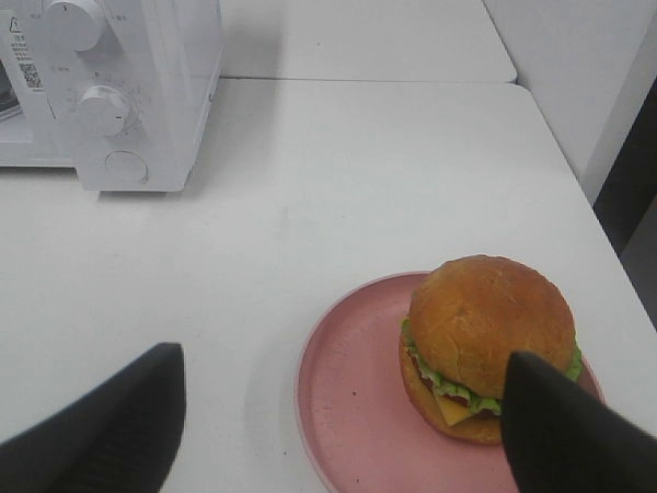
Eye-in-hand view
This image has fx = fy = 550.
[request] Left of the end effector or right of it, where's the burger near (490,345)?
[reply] right
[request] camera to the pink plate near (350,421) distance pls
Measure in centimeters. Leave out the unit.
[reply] 36.9
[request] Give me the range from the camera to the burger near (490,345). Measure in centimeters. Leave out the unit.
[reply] 31.4
